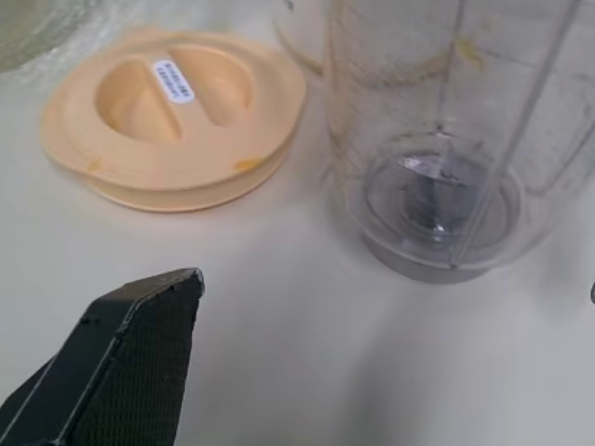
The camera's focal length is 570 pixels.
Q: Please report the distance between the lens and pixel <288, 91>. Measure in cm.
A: 31.6 centimetres
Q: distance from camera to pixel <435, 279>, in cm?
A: 25.0 centimetres
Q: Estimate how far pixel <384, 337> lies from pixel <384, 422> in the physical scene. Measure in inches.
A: 1.5 inches
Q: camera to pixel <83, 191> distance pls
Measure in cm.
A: 28.1 centimetres
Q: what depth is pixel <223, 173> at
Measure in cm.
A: 27.7 centimetres
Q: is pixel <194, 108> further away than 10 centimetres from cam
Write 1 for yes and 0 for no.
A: 1
